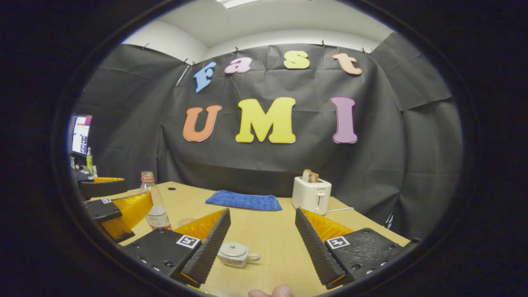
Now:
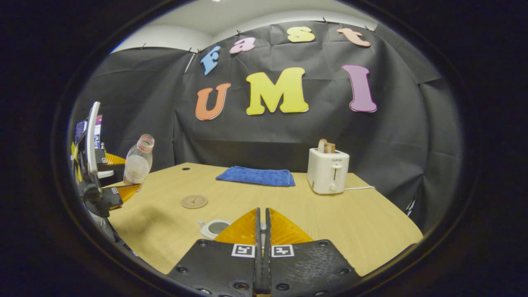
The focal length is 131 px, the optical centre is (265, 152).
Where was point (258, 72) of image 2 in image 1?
[250, 98]
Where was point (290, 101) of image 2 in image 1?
[278, 132]
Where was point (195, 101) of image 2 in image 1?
[183, 119]
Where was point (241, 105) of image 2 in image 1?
[231, 131]
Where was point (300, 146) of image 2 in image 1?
[285, 174]
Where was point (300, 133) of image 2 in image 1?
[286, 163]
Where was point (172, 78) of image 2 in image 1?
[164, 90]
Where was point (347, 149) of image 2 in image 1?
[329, 176]
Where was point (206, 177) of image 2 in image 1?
[195, 200]
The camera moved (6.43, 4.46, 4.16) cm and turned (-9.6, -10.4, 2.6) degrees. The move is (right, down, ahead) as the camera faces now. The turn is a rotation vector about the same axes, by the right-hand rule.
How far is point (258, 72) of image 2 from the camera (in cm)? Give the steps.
Match in image 1: (250, 98)
Lens distortion: too large to triangulate
Depth ≈ 69.7 cm
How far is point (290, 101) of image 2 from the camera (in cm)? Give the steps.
Match in image 1: (278, 132)
Lens distortion: too large to triangulate
Depth ≈ 63.5 cm
